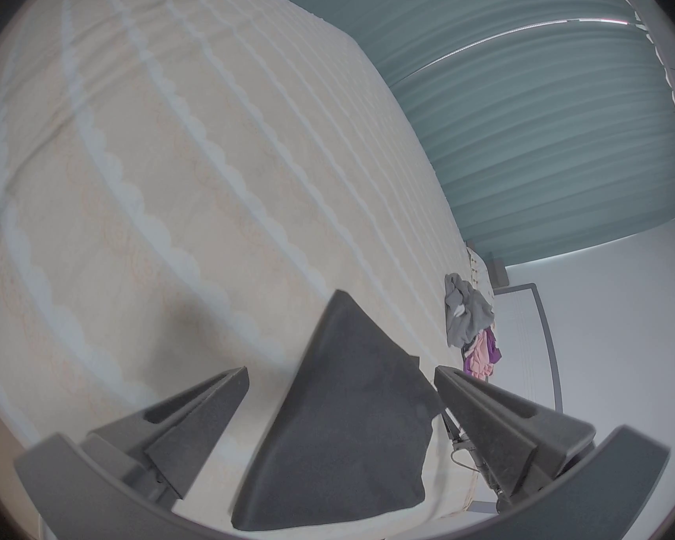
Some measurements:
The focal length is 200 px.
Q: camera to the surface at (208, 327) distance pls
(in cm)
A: 11.7 cm
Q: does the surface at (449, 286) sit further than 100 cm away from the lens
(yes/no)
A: no
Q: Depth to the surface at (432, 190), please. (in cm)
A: 79.7 cm
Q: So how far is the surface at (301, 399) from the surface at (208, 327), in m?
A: 0.087 m
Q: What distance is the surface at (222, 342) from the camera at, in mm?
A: 121 mm
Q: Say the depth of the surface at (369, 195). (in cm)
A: 31.7 cm
